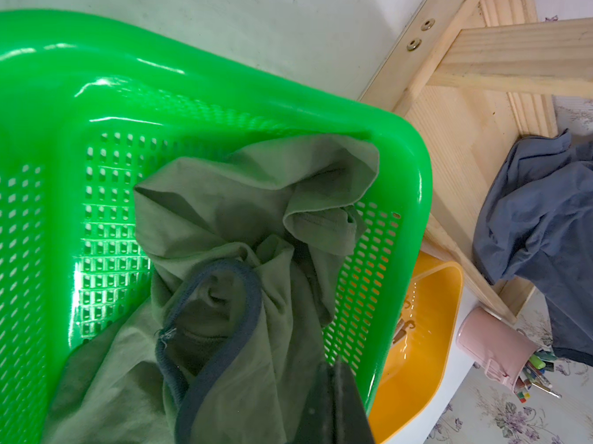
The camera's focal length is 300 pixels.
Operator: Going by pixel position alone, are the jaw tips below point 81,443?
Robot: no
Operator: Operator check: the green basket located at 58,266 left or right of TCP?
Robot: left
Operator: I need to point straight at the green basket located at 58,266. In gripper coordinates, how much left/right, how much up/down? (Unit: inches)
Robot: 7 to the left and 1 down
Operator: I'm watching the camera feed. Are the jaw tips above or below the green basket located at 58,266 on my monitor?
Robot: below
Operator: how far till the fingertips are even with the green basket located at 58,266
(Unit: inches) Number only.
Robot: 3
